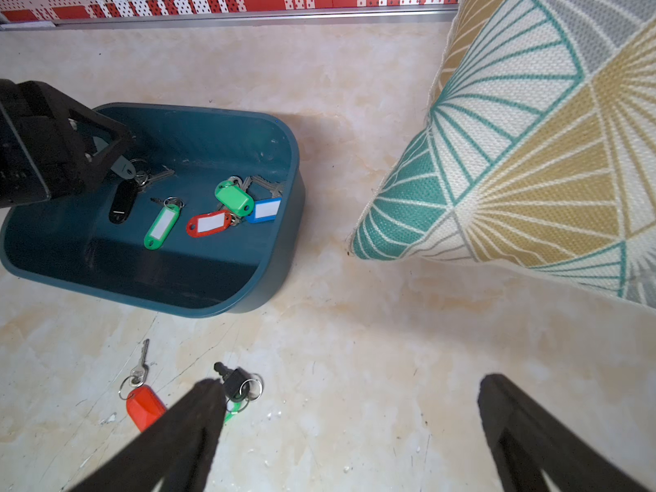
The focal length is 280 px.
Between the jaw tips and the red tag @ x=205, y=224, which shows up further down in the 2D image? The jaw tips
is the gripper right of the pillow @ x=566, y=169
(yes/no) No
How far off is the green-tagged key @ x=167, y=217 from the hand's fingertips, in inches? 11.1 inches
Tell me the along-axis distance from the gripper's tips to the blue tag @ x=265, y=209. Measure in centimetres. 19.9 centimetres
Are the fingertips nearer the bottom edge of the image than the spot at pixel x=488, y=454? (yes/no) No
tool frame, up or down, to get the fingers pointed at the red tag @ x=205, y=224 Down
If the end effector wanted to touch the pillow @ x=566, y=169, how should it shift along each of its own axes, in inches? Right by 4.0 inches, up by 2.3 inches, forward by 2.7 inches
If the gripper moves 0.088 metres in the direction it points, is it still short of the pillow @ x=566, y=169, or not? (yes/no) No
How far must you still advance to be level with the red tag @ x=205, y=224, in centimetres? 19.4 centimetres
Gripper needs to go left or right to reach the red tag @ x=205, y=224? Left
